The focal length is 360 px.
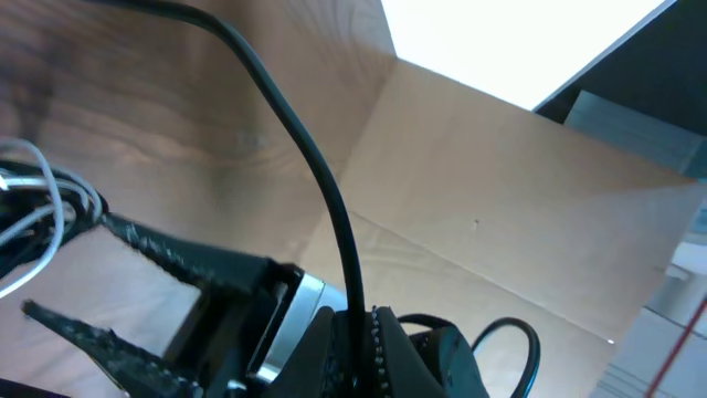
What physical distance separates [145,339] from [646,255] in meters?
0.989

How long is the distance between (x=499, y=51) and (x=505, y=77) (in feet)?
0.377

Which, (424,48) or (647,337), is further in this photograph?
(647,337)

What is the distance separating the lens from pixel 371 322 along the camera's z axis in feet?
0.292

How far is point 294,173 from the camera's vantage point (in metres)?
0.643

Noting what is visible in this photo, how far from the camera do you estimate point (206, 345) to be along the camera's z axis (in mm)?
193

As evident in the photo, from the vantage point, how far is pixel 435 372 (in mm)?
189

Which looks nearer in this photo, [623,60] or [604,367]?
[623,60]

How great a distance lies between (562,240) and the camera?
841 millimetres

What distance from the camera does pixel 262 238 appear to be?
2.127 feet

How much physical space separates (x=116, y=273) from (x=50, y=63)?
20.9 centimetres

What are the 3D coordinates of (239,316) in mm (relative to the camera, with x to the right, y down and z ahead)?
(-59, 59, 182)

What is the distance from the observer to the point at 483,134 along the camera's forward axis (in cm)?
87.8

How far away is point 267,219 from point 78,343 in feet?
1.615

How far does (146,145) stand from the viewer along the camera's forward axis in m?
0.304

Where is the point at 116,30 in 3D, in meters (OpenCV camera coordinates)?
(-0.159, -0.112, 0.235)

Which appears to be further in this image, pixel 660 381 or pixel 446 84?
pixel 660 381
